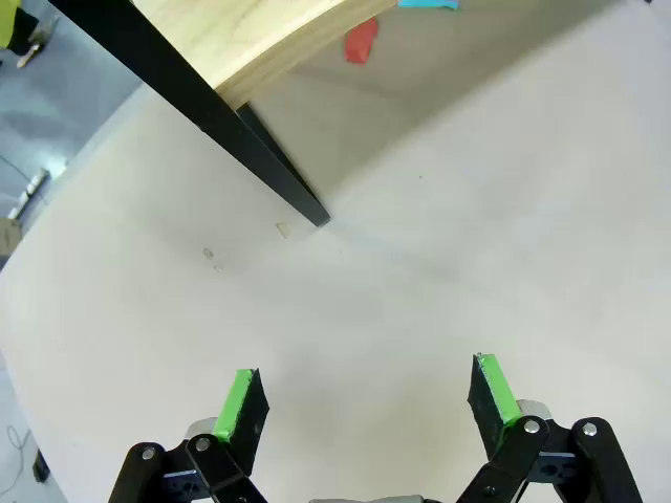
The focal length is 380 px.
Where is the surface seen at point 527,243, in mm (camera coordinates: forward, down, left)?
(226, -9, -121)

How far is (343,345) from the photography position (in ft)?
0.788

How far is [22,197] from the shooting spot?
1522mm

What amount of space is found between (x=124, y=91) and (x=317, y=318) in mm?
1755

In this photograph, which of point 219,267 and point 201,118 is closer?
point 201,118

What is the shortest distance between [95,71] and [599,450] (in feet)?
7.257

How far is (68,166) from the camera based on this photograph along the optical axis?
1481 millimetres

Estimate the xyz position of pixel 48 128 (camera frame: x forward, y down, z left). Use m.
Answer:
(1.557, -0.708, 1.592)

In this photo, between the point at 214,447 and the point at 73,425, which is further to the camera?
the point at 73,425

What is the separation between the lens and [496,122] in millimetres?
240

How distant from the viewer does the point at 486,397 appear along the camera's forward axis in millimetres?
111

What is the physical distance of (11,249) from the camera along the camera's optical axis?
1359 millimetres

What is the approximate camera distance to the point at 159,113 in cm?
29.5

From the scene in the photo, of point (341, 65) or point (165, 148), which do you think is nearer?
point (341, 65)

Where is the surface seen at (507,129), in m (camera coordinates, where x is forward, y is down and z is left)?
(0.237, -0.089, -0.117)

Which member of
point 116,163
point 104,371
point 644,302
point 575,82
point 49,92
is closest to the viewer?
point 644,302

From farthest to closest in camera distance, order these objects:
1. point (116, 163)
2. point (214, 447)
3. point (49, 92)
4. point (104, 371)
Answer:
point (49, 92) > point (116, 163) > point (104, 371) > point (214, 447)

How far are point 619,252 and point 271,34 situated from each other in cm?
24.9

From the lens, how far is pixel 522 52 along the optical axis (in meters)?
0.242

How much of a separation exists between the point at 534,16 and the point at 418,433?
13.22 inches

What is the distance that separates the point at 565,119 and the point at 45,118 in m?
2.359

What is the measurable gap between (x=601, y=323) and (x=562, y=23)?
9.60 inches

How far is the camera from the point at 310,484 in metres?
0.232
